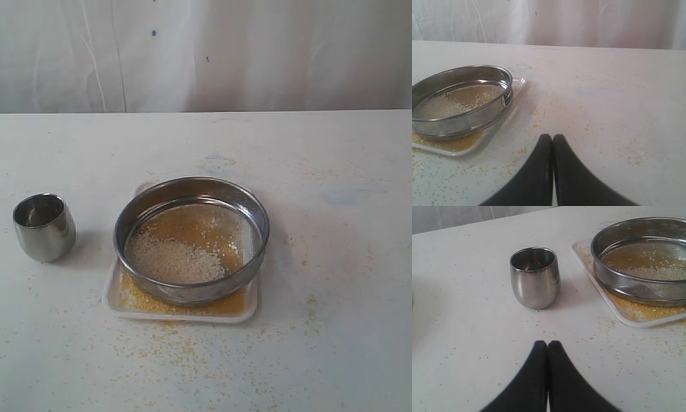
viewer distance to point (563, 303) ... 38 centimeters.
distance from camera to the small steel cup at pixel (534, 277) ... 32 centimeters.
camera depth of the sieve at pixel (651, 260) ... 44 centimeters.
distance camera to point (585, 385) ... 8 centimeters.
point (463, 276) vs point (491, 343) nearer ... Point (491, 343).
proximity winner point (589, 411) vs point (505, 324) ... Point (589, 411).
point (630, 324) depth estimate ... 33 centimeters.
